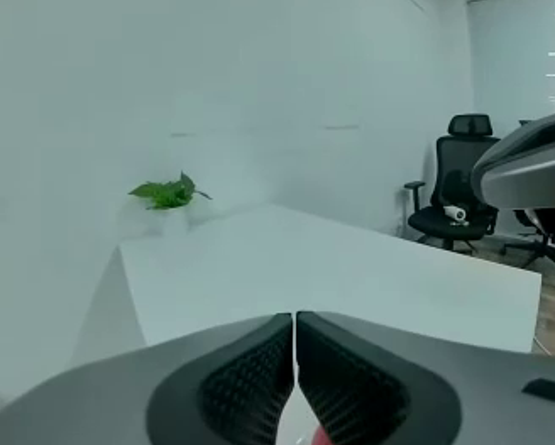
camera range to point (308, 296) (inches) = 18
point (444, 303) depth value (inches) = 15
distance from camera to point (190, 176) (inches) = 33
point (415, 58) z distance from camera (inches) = 65
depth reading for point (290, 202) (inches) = 45
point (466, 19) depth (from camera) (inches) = 69
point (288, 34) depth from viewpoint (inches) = 37
